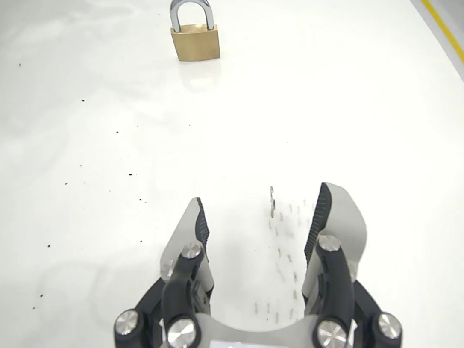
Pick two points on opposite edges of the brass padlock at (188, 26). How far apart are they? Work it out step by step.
Actual size ≈ 4.1 cm
Endpoints: (170, 28), (214, 24)
Size in pixels = √((214 − 170)² + (28 − 24)²) = 44 px
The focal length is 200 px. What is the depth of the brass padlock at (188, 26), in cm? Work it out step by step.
Depth = focal length × actual size ÷ size in pixels = 200 × 4.1 ÷ 44 = 18.6 cm
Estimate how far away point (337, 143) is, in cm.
20.6
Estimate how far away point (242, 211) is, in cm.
18.1
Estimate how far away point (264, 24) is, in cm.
23.8
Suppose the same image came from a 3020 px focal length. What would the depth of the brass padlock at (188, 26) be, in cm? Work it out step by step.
Depth = focal length × actual size ÷ size in pixels = 3020 × 4.1 ÷ 44 = 281.4 cm
